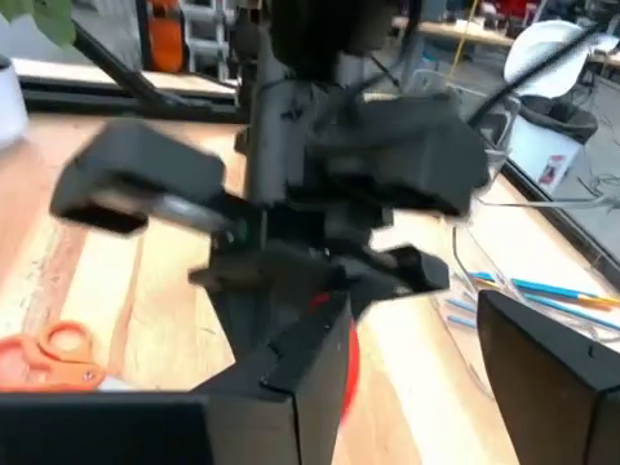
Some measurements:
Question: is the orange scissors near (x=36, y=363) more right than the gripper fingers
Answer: Nope.

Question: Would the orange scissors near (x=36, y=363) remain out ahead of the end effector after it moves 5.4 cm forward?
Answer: Yep.

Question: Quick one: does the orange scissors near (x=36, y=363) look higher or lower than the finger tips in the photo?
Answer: Lower.

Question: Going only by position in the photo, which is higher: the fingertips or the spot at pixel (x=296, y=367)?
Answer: The fingertips.

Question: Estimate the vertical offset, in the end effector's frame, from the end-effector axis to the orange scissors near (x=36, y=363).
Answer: Down: 12.2 cm.

